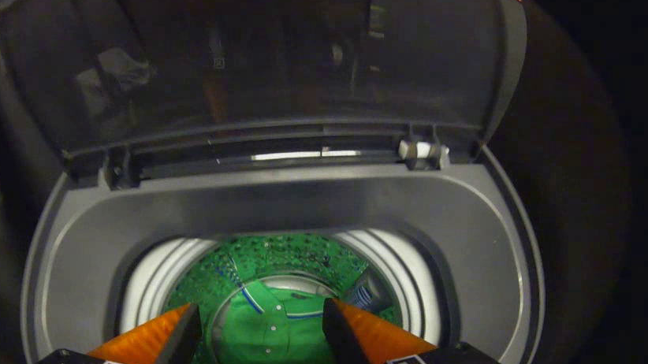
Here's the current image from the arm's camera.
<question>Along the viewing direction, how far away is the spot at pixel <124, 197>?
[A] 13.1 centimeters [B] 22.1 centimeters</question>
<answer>A</answer>
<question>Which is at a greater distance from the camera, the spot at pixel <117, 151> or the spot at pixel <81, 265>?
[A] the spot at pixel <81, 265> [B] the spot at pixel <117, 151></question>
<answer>B</answer>
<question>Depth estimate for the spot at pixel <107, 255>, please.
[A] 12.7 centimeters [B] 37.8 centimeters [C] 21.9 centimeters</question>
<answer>A</answer>
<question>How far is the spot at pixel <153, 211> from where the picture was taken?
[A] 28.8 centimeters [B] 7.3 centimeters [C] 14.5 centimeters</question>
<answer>C</answer>
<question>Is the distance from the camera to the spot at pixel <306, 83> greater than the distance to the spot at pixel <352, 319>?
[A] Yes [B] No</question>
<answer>A</answer>
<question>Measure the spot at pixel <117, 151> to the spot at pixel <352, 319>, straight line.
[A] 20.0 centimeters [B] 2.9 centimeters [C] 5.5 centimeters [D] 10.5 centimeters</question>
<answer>A</answer>
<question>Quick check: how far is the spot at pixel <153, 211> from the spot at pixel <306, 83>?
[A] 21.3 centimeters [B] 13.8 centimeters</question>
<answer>B</answer>
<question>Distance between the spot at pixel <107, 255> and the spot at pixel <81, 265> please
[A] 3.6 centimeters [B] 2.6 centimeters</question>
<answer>B</answer>
